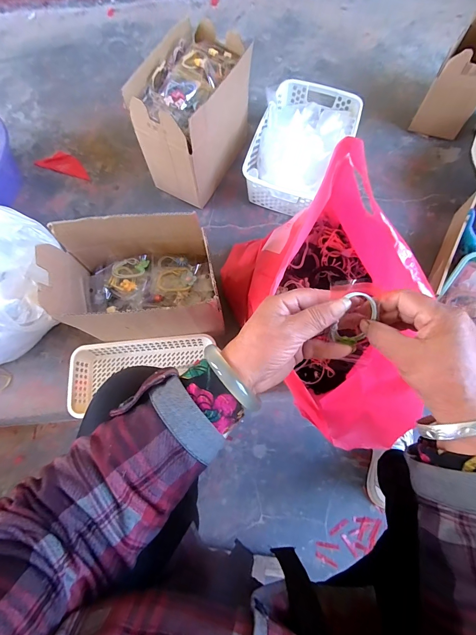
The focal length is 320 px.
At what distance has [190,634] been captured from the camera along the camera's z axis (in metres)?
0.21

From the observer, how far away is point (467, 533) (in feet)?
0.75

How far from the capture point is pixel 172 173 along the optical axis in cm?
65.7

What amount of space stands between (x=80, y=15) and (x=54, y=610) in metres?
1.35

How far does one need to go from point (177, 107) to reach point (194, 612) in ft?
2.19

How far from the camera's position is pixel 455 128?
74.7 centimetres

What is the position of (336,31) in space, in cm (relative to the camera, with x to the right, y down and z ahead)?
(28.3, -82.1, 91.4)

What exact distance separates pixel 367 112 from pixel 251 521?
1.02 m

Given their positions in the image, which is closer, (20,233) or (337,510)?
(20,233)

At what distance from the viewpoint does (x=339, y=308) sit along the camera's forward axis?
270 millimetres

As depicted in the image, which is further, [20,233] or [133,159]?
[133,159]

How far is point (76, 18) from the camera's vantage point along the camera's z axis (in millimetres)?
934

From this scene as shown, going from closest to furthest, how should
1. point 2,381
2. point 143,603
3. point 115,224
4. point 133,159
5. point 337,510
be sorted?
point 143,603 < point 115,224 < point 2,381 < point 337,510 < point 133,159

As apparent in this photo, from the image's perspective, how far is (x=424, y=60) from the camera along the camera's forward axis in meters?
0.87

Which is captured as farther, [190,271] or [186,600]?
[190,271]

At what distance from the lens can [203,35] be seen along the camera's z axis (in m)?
0.61

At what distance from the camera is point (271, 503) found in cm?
71.0

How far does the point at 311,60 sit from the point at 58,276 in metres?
0.90

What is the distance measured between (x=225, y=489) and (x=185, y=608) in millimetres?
520

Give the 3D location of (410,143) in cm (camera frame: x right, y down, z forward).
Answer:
(42.9, -43.3, 78.9)

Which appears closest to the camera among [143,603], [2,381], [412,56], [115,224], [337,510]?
[143,603]

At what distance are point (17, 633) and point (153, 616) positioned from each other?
0.08m

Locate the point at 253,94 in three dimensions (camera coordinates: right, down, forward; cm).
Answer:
(4.0, -58.8, 83.6)
